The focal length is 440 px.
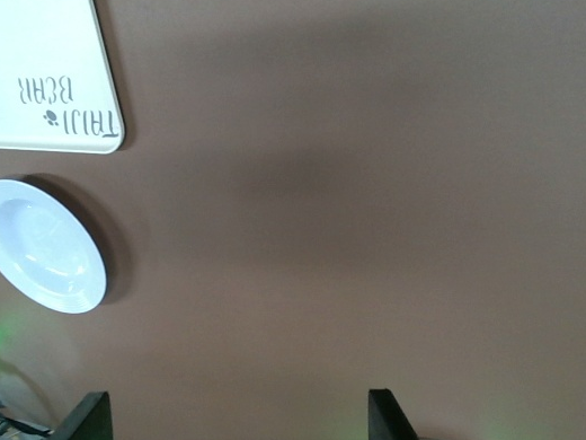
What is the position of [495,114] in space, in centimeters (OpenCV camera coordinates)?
(16.5, -8.6, 36.9)

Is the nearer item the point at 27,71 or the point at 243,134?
the point at 243,134

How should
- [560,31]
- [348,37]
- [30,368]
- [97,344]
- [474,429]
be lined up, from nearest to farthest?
1. [560,31]
2. [348,37]
3. [474,429]
4. [97,344]
5. [30,368]

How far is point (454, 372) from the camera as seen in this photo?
50.9 cm

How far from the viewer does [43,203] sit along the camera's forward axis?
1.784 ft

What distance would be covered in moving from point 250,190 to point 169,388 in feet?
1.390

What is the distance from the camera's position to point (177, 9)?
0.405 m

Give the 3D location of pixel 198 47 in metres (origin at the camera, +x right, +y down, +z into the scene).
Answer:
(-0.090, -0.163, 0.416)

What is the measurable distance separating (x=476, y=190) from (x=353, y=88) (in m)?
0.143

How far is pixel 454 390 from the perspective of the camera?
1.709 ft

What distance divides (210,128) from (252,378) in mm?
371

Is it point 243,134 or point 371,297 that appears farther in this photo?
point 371,297

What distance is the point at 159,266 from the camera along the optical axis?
57.6 cm

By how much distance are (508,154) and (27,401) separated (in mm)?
1038

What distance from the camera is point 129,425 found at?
818mm

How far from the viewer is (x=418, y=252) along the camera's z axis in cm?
45.0

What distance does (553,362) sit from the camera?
0.463 meters

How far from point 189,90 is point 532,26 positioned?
11.80 inches

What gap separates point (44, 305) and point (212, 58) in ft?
1.554

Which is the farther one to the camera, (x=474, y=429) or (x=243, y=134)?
(x=474, y=429)

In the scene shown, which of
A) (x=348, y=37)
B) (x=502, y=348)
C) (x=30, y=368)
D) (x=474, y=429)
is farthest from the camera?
(x=30, y=368)

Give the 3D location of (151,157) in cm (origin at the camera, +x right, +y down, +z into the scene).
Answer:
(-16.2, -7.1, 49.4)

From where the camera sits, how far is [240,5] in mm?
387
